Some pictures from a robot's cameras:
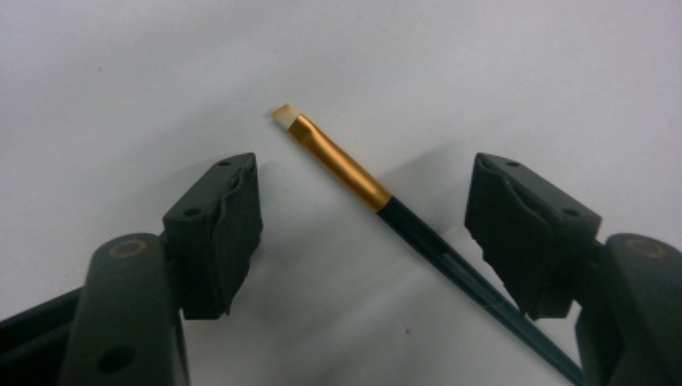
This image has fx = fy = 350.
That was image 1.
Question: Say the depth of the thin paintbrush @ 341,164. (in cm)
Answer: 10.7 cm.

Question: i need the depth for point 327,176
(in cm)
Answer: 11.0 cm.

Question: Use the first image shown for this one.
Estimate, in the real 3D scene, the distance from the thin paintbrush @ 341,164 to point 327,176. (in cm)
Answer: 0.7 cm.

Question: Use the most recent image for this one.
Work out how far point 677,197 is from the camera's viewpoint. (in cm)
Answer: 12.6 cm.

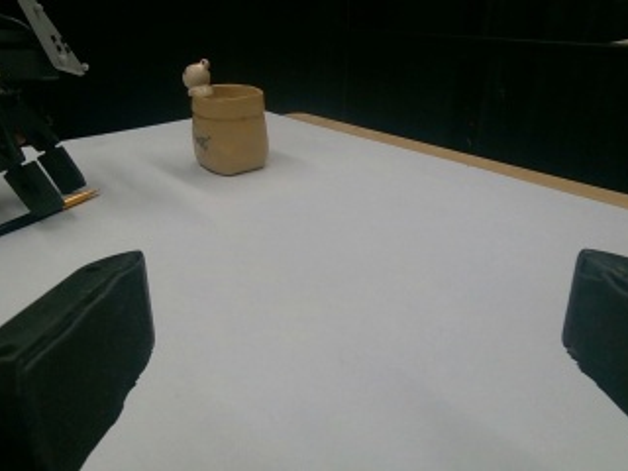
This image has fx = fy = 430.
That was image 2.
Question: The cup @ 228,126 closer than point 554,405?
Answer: No.

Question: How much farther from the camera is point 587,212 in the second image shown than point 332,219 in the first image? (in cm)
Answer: 24.9 cm.

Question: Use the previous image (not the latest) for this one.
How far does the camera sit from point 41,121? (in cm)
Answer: 10.0 cm.

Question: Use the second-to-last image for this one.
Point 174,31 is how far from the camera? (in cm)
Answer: 10.4 cm.

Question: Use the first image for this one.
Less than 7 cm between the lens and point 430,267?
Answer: No.

